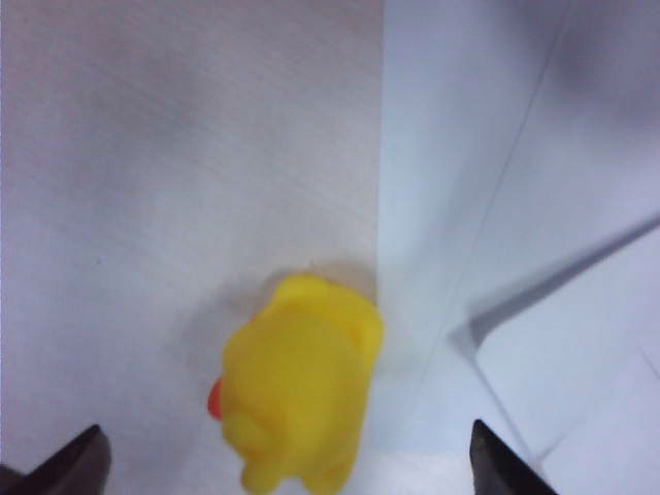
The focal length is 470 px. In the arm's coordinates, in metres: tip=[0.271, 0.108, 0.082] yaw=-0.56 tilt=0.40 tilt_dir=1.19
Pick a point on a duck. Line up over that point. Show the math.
Duck: pixel (298, 396)
Going straight down, the gripper lands at: (292, 428)
Gap right in the image ≈ 0.000 m
Gap up in the image ≈ 0.006 m
Image right, in the arm's axes = (cos(yaw), sin(yaw)) = (cos(-0.56), sin(-0.56)) = (0.847, -0.531)
Image up, in the arm's axes = (-sin(yaw), cos(yaw)) = (0.531, 0.847)
Move = gap right × image right + gap up × image up = 0.000 × (0.847, -0.531) + 0.006 × (0.531, 0.847) = (0.003, 0.005) m
Target = tip + move = (0.271, 0.108) + (0.003, 0.005) = (0.274, 0.113) m
Distance to move = √(0.003² + 0.005²) = 0.006 m
Lined up before the move (within 0.02 m)? 0.006 < 0.02, so yes
